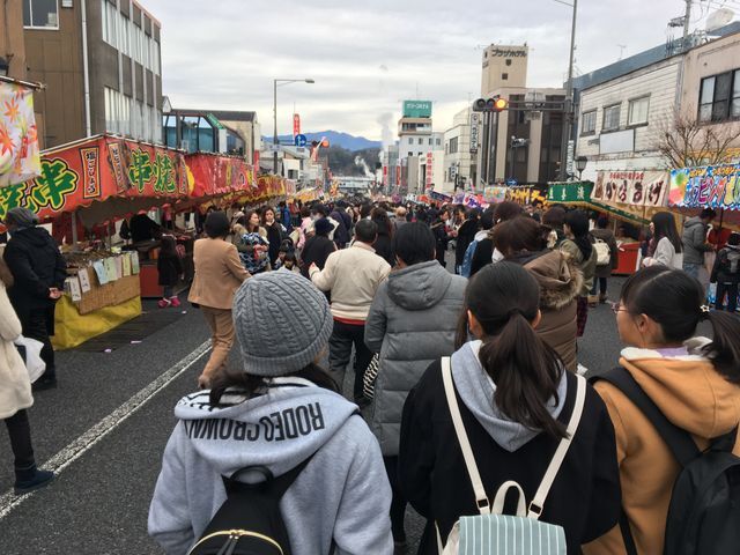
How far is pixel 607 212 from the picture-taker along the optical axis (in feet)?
53.0

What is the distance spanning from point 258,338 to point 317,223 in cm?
531

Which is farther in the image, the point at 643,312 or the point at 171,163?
the point at 171,163

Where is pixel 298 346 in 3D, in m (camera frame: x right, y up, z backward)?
(-0.19, -0.18, -1.62)

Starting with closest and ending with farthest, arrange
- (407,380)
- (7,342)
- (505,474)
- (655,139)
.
(505,474) → (407,380) → (7,342) → (655,139)

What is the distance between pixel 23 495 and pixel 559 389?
3.77m

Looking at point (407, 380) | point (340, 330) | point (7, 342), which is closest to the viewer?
point (407, 380)

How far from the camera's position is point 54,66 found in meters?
23.4

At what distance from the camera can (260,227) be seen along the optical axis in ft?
38.0

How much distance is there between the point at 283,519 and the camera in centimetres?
149

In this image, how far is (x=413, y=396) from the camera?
1.93 metres

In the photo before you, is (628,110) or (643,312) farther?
(628,110)

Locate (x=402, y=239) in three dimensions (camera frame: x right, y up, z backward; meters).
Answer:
(0.20, 0.22, -3.61)

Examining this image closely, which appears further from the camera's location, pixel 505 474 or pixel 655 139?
pixel 655 139

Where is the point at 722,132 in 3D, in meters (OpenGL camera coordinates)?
(10.42, 4.29, -17.86)

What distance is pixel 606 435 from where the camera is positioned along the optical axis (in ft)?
5.72

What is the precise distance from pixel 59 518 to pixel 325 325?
9.83ft

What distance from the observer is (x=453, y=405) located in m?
1.74

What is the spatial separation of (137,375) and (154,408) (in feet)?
4.03

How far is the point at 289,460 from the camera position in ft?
4.80

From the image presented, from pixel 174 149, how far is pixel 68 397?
610cm

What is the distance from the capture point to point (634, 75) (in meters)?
23.5

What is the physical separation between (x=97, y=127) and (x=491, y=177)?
39.9 metres
